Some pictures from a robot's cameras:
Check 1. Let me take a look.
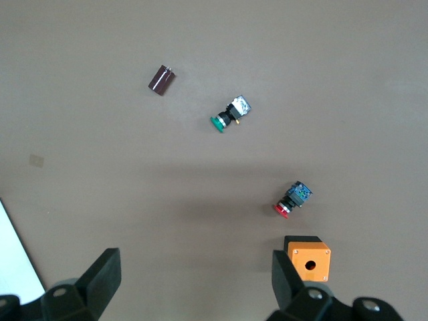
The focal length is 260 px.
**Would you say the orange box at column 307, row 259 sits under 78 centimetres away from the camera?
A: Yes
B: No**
A

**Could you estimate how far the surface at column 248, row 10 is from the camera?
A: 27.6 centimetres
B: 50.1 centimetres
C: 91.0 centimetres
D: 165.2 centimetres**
B

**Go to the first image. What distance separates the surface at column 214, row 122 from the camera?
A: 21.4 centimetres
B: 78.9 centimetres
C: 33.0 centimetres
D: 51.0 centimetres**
D

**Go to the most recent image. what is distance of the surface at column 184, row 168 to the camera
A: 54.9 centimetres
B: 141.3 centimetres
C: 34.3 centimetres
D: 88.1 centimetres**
A

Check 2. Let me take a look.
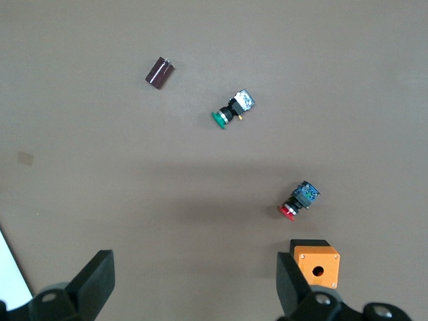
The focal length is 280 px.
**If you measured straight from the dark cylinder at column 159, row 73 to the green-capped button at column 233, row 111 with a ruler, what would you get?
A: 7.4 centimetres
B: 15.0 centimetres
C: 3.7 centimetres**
B

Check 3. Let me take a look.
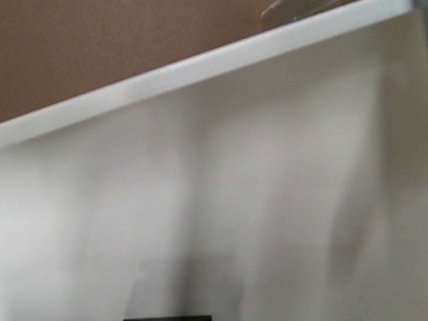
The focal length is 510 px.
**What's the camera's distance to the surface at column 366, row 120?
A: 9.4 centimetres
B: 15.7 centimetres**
B

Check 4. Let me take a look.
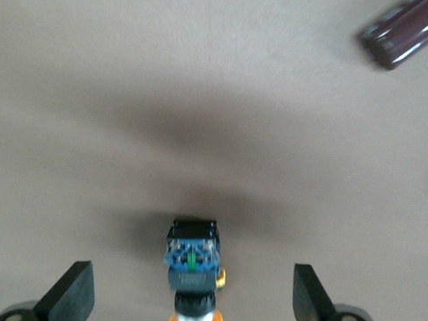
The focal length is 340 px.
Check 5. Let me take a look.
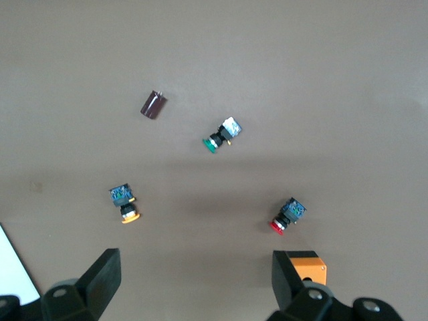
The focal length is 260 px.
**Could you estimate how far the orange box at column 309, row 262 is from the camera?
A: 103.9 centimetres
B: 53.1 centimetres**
B

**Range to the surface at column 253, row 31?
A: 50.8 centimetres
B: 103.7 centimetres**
A

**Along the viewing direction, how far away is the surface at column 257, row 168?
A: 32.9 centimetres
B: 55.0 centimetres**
B

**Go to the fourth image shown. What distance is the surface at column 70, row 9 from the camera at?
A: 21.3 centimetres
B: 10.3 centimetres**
A

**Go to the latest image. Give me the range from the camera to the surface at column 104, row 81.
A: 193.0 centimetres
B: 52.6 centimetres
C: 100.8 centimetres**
B

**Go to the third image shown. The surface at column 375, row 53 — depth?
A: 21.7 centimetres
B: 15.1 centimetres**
B

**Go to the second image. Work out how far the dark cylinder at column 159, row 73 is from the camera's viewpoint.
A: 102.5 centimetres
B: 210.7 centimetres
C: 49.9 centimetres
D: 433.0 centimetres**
C

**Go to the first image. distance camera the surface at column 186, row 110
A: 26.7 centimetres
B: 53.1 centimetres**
B

